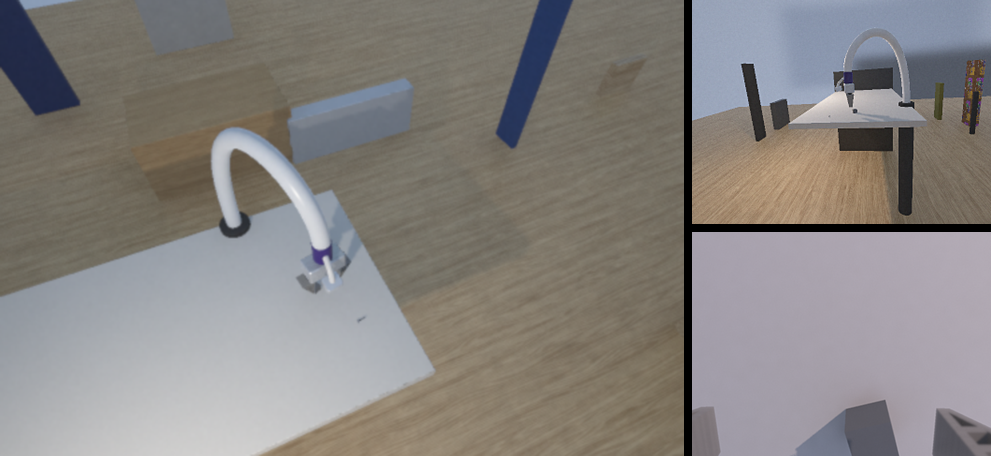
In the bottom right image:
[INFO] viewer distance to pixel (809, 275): 12.1 centimetres
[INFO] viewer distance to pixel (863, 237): 11.6 centimetres
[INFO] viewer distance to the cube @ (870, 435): 11.9 centimetres
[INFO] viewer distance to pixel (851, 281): 12.1 centimetres
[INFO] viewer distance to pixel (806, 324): 12.7 centimetres
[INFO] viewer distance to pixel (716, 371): 13.6 centimetres
